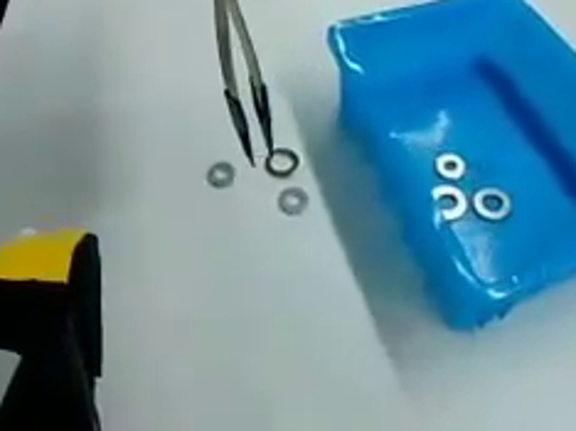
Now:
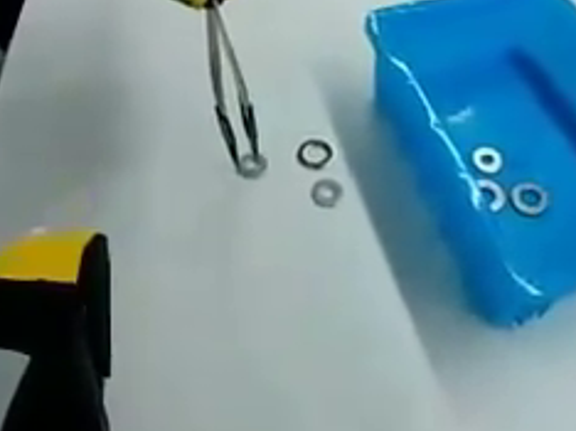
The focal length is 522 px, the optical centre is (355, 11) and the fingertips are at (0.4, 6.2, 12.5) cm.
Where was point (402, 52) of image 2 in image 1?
[366, 62]
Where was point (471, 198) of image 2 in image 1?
[433, 204]
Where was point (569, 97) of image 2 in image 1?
[533, 103]
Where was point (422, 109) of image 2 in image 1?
[386, 117]
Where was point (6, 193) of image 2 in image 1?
out of view
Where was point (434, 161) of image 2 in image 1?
[397, 168]
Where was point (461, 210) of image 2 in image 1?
[424, 216]
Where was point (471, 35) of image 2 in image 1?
[435, 44]
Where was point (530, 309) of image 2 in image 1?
[490, 311]
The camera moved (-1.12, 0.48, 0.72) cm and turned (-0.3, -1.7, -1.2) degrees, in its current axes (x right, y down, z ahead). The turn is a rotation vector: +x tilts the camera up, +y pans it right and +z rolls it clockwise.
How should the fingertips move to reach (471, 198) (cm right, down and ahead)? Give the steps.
Same point in image 1: (433, 204)
Lens distortion: too large to triangulate
Estimated depth ~ 18.3 cm
Right of the camera ~ 4.3 cm
Down from the camera ~ 7.0 cm
From the fingertips = (right, down, depth) - fingertips = (4.3, 7.0, 18.3) - (0.4, 6.2, 12.5) = (3.9, 0.8, 5.8) cm
Between the fingers? no
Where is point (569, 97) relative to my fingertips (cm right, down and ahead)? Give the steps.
Same point in image 1: (533, 103)
Lens distortion: too large to triangulate
Estimated depth ~ 28.5 cm
Right of the camera ~ 12.5 cm
Down from the camera ~ 5.1 cm
From the fingertips = (right, down, depth) - fingertips = (12.5, 5.1, 28.5) - (0.4, 6.2, 12.5) = (12.1, -1.1, 16.0) cm
Between the fingers? no
